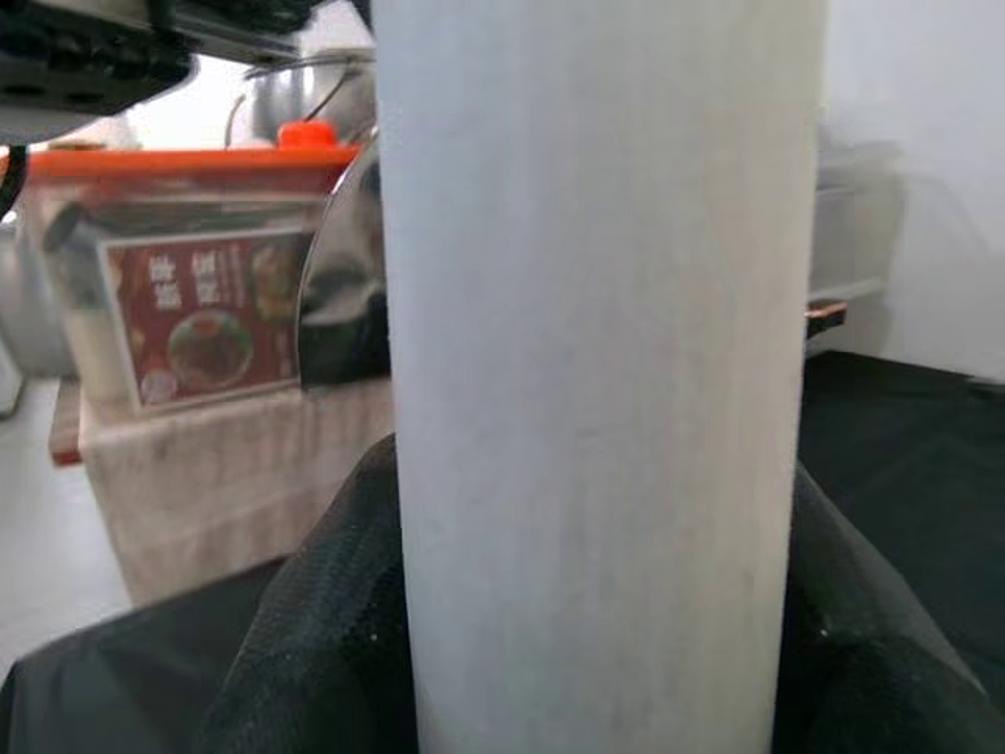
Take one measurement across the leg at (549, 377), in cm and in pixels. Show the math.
Actual size: about 3.7 cm
Endpoints: (393, 377), (801, 377)
Apparent size = 801 - 393 = 408 px
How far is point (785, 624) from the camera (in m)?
0.061
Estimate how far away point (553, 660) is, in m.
0.053
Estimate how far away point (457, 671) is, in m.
0.056
